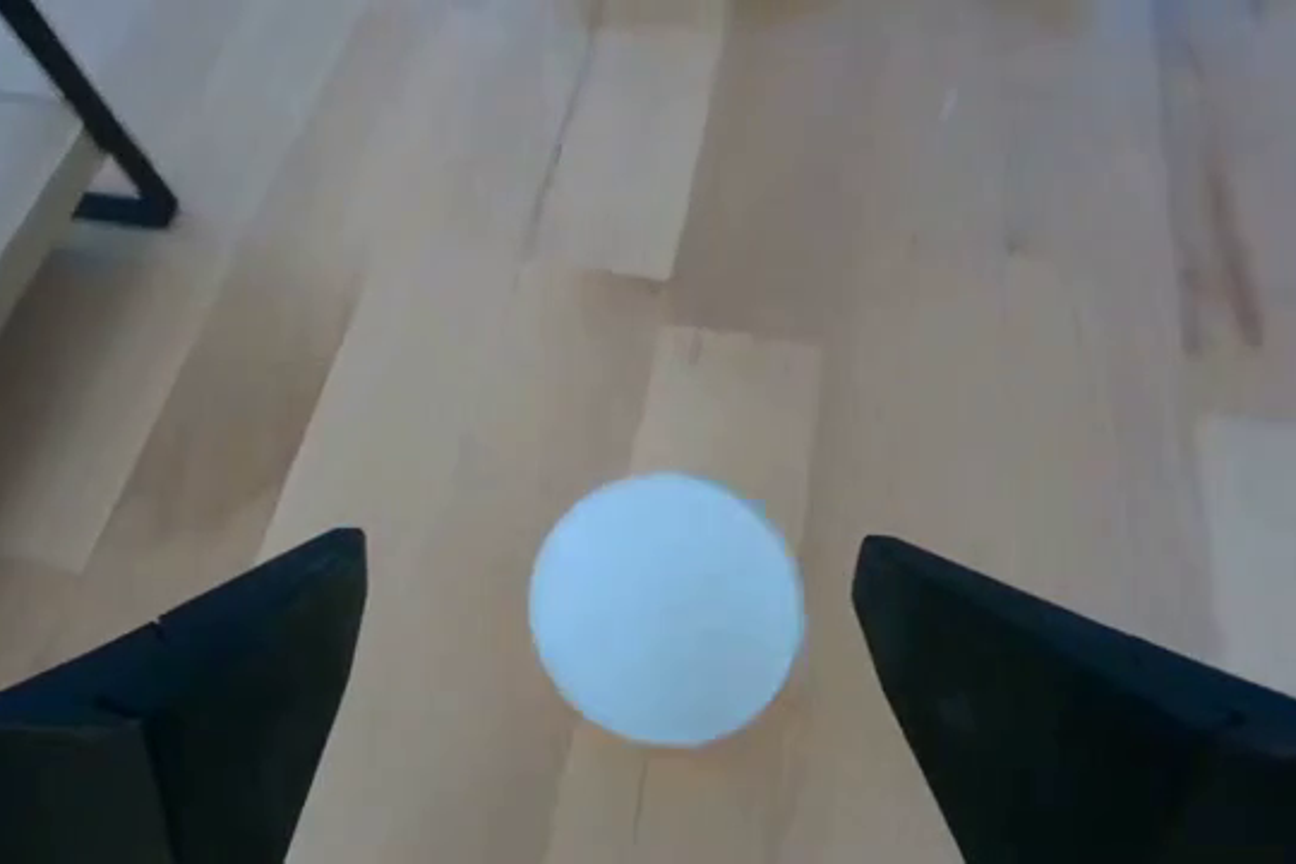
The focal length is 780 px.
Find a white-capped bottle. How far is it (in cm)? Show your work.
Pixel: (668, 606)
Endpoints: (529, 610), (802, 610)
Size in the image = 802 - 529 = 273 px
Physical size ≈ 4.5 cm
Distance from the camera = focal length · physical size / size in the image = 780 · 4.5 / 273 = 12.9 cm
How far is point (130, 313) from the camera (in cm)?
25.1
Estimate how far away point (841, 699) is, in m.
0.179
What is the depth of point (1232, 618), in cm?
17.8
